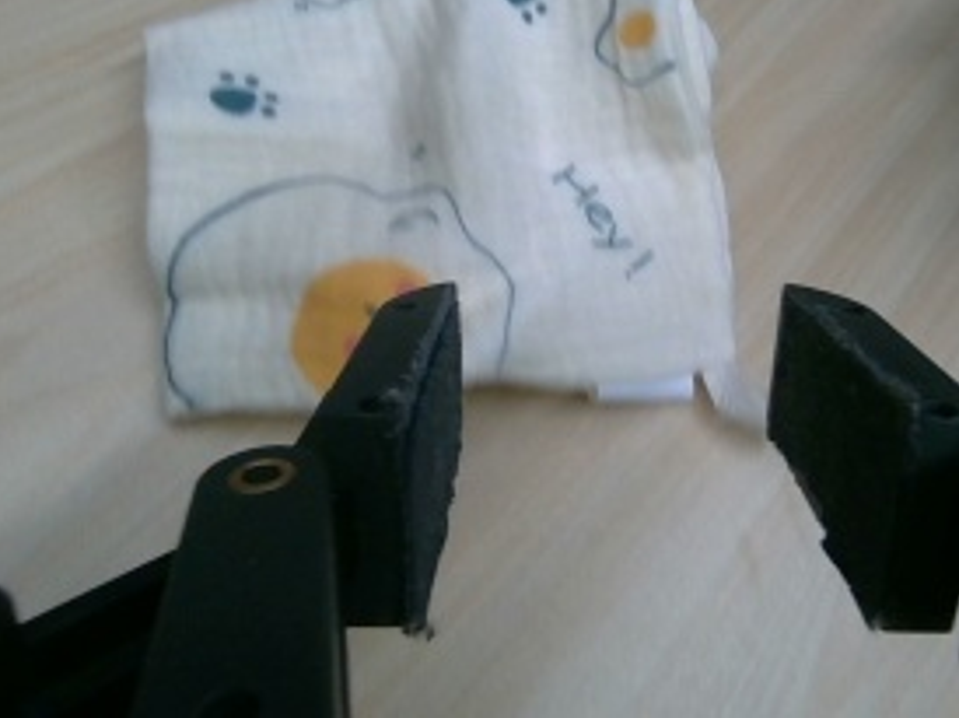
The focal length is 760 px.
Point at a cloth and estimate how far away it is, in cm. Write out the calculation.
Position in the image: (425, 117)
Endpoints: (151, 176), (709, 135)
Size in pixels = √((709 − 151)² + (176 − 135)²) = 560 px
Real size ≈ 14.1 cm
Distance = focal length × real size / size in pixels = 760 × 14.1 / 560 = 19.1 cm
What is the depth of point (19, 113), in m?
0.186
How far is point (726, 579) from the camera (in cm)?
18.0
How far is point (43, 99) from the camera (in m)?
0.189
